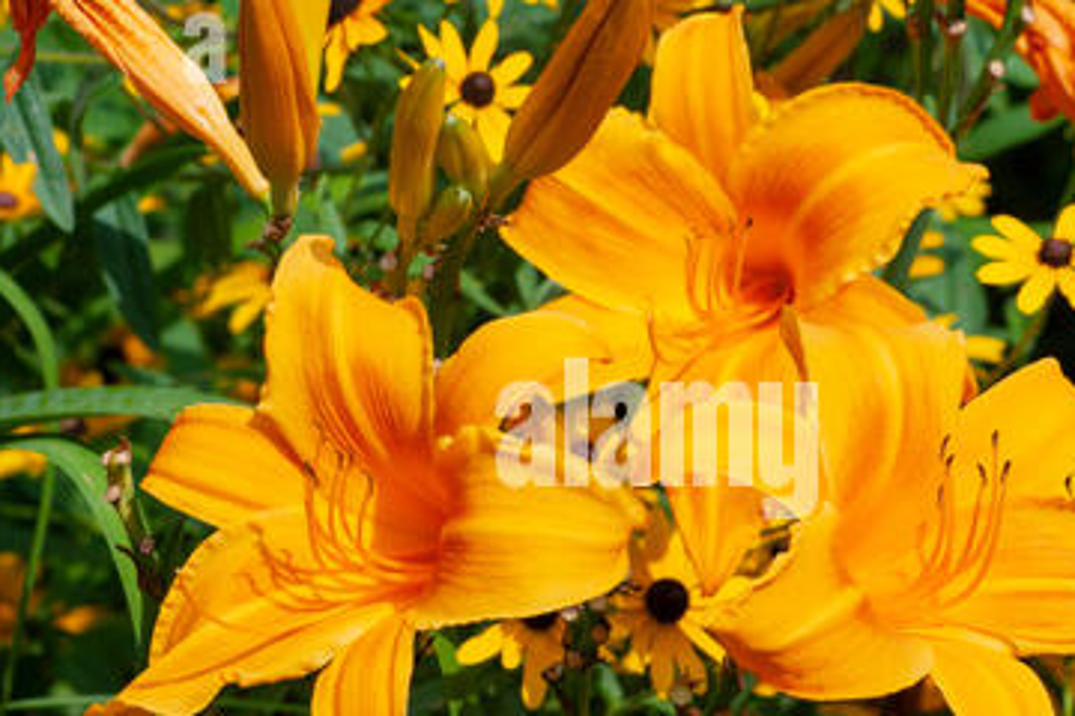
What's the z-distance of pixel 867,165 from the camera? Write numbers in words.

fifty-nine centimetres

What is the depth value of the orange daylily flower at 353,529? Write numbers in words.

fifty-six centimetres

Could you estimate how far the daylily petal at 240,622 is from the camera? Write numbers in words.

fifty-five centimetres

